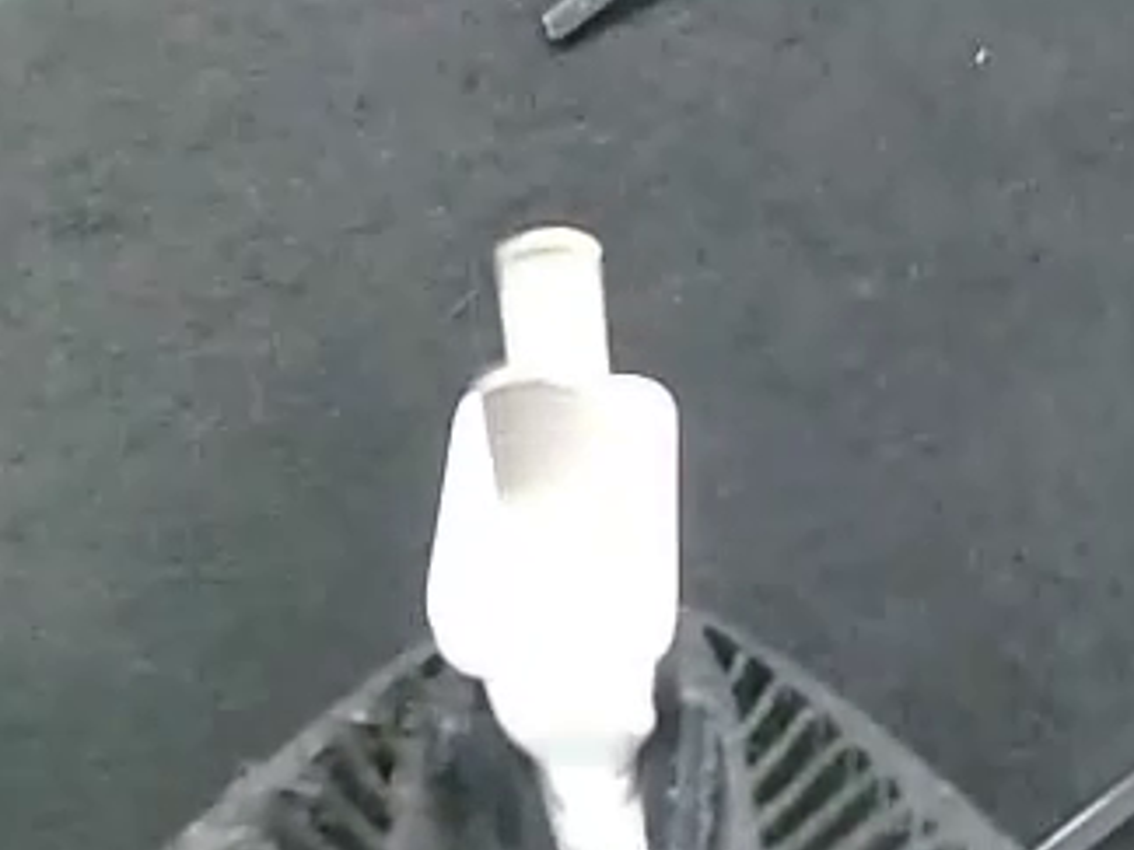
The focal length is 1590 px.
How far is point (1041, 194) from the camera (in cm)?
23.9
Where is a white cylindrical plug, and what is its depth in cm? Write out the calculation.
Position in the image: (547, 526)
Edge pixels: (553, 229), (553, 820)
Apparent size = 820 − 229 = 591 px
Actual size ≈ 4.7 cm
Distance = focal length × actual size / apparent size = 1590 × 4.7 / 591 = 12.6 cm
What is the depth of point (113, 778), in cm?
21.0
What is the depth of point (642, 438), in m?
0.12
